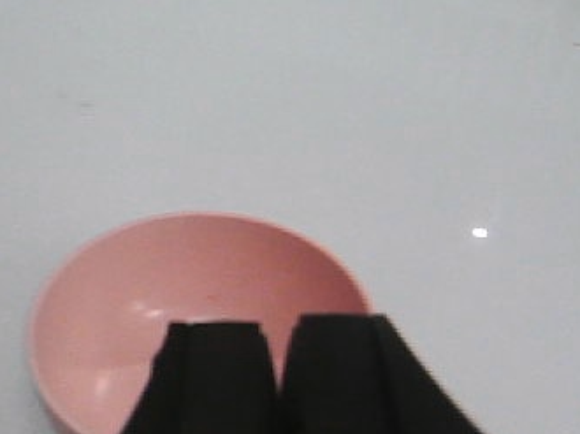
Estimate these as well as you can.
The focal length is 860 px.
Q1. Give me the depth of the point at (x=250, y=164).
A1. about 20.8 inches

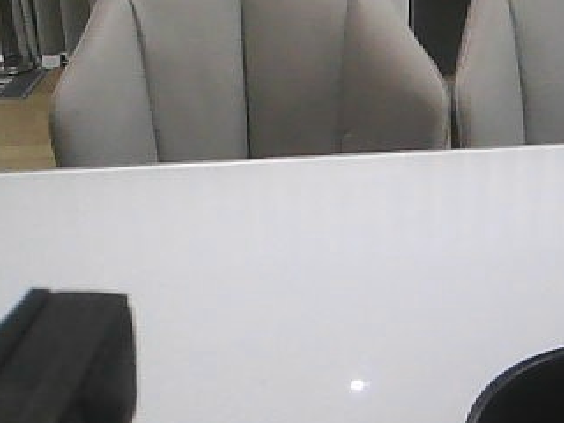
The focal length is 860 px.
Q2. Give me the depth of the point at (x=163, y=254).
A2. about 28.0 inches

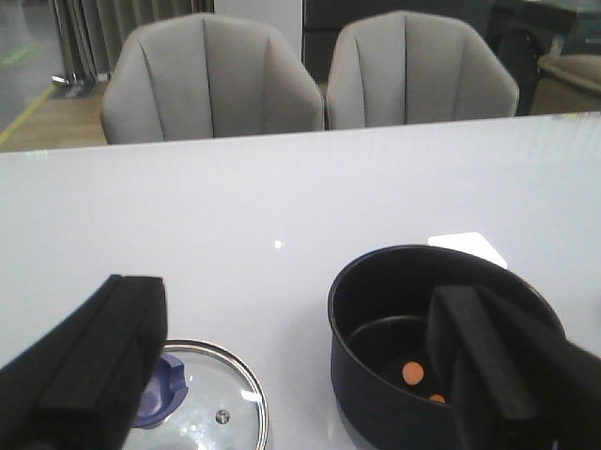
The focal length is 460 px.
Q3. Give me the depth of the point at (x=262, y=85).
A3. about 42.8 inches

